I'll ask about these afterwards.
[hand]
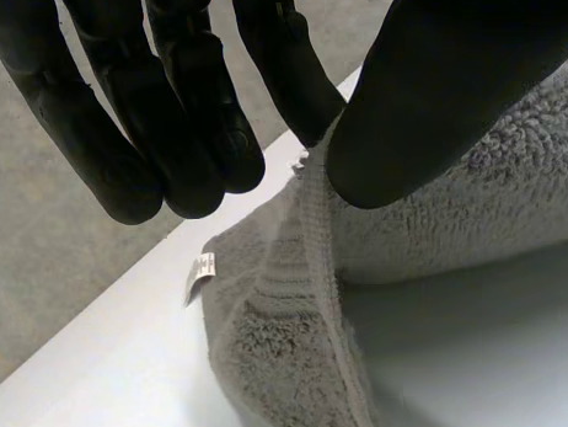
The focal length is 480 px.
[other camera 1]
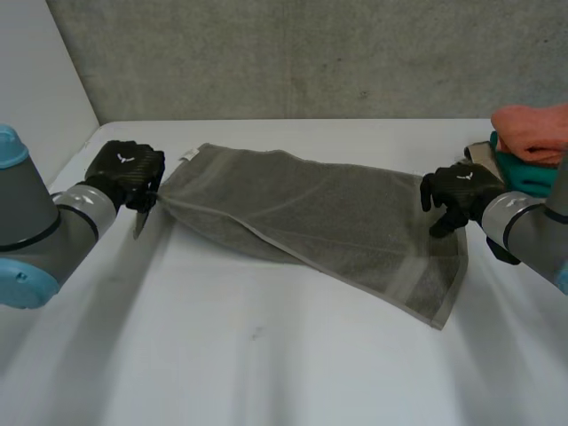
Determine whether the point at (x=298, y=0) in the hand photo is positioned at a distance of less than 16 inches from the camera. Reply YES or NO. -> NO
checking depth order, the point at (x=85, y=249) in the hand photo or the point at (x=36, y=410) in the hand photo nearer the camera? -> the point at (x=36, y=410) in the hand photo
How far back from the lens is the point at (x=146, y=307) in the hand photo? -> approximately 18.1 inches
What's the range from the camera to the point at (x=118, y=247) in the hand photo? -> approximately 23.4 inches
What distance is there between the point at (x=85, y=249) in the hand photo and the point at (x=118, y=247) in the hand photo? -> approximately 1.6 inches
